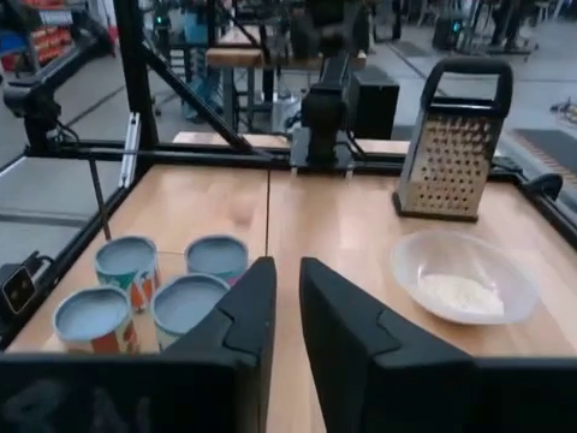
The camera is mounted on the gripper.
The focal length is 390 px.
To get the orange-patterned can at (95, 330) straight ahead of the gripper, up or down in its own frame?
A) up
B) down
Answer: B) down
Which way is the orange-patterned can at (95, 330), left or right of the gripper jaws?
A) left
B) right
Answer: A) left
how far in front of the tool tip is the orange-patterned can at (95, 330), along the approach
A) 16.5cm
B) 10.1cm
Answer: A) 16.5cm
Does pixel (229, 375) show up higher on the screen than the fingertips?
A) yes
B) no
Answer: B) no
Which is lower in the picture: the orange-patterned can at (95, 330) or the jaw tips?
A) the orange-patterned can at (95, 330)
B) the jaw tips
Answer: A) the orange-patterned can at (95, 330)
